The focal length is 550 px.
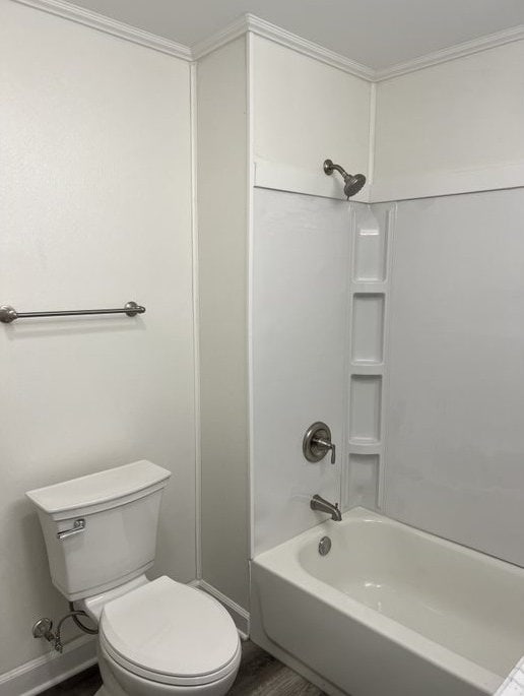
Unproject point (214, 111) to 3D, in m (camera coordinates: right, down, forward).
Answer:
(-0.18, -0.89, 2.07)

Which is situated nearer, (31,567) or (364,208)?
(31,567)

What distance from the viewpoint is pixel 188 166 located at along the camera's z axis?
219cm

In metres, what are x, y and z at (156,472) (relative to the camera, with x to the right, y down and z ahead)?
(-0.38, 0.45, 2.00)

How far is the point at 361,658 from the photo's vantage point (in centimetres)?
179

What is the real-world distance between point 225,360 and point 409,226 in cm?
94

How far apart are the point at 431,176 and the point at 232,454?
1.35 metres

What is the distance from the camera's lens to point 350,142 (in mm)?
2277

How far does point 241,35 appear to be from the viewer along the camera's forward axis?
6.28ft

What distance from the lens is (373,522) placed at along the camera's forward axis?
95.8 inches

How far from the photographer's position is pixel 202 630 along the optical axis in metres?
1.64

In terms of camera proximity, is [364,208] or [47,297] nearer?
[47,297]

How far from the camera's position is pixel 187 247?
2.23 meters

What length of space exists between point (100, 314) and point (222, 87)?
95 cm

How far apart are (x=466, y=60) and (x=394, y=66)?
0.30 metres

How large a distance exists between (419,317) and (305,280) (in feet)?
1.65

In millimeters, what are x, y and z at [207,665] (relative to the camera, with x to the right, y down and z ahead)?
(-150, 874, 1517)

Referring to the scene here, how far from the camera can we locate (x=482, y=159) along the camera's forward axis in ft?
6.66

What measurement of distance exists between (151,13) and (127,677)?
204cm

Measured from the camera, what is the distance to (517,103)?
6.34 feet
